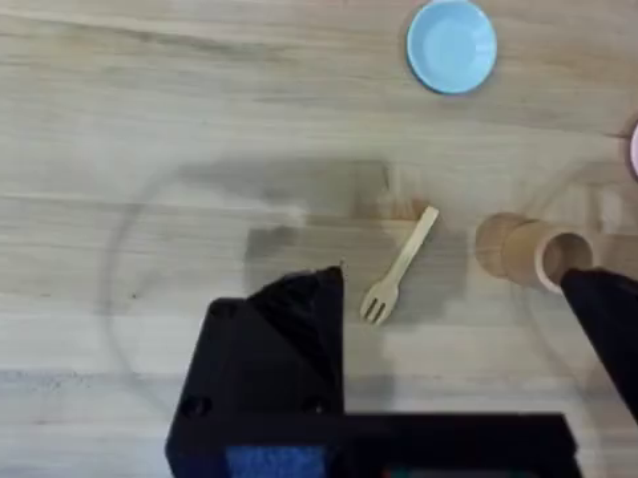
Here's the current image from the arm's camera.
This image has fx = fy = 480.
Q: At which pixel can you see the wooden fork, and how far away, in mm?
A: [400, 267], 424 mm
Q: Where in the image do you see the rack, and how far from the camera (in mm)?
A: This photo doesn't show any rack.
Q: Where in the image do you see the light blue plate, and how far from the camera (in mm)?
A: [453, 47], 416 mm
